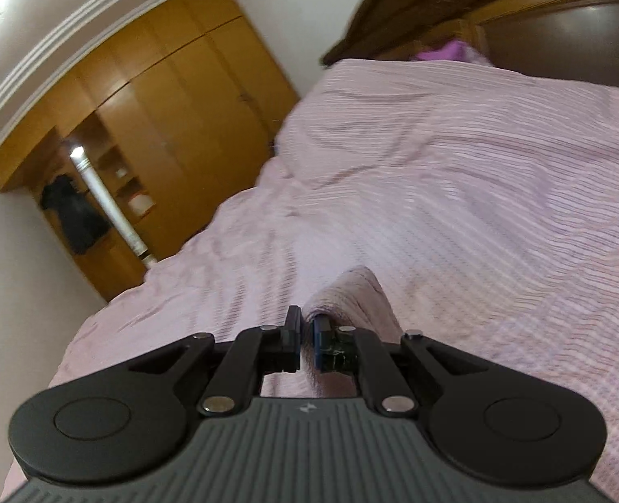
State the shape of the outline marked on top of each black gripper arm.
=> Each outline is round, looking like an oval from this angle.
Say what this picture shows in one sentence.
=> A black gripper is pinching a piece of pale pinkish fabric above a bed in a room with wooden cupboards.
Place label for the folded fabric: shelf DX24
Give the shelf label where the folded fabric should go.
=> Shelf DX24
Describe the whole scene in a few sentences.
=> A tilted view shows a bed covered with a pale pink patterned spread, with a black gripper in the foreground holding a bunched-up fold of pale fabric. Behind the bed are tall brown wooden cupboards with an open section where something dark hangs. A dark wooden headboard and a bit of purple material are visible at the top right.
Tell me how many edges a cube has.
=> A cube has 12 edges.
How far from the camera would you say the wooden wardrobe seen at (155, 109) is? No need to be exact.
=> 2.3 m
